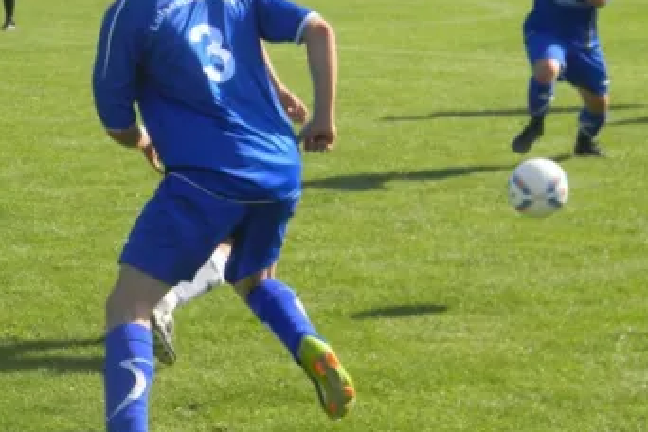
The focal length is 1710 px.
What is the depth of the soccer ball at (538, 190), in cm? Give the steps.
Edges: (507, 187), (569, 187)
Physical size ≈ 28.9 cm
Size in the image = 569 − 507 = 62 px
Depth = focal length × physical size / size in the image = 1710 × 28.9 / 62 = 797.1 cm
